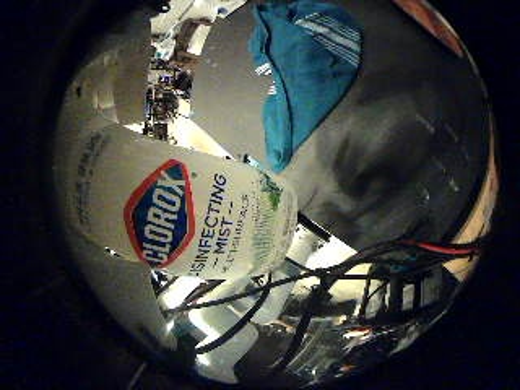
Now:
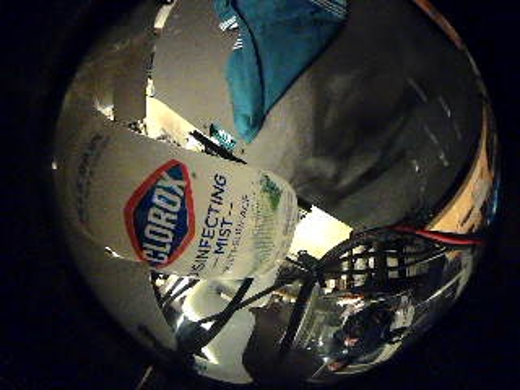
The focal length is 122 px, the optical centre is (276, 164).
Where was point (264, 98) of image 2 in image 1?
[292, 137]
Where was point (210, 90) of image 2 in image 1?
[246, 125]
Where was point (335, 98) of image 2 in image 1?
[354, 136]
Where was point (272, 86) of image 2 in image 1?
[299, 128]
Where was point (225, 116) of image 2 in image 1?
[259, 149]
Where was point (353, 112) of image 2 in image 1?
[367, 150]
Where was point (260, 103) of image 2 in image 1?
[289, 141]
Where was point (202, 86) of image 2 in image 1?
[239, 121]
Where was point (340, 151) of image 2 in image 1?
[357, 184]
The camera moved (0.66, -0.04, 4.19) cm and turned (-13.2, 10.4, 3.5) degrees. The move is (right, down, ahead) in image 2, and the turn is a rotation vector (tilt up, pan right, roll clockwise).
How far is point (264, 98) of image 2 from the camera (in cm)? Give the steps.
In image 1: (292, 137)
Lens distortion: too large to triangulate
Depth ≈ 19.8 cm
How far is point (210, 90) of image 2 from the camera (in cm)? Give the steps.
In image 1: (246, 125)
Lens distortion: too large to triangulate
Depth ≈ 23.8 cm
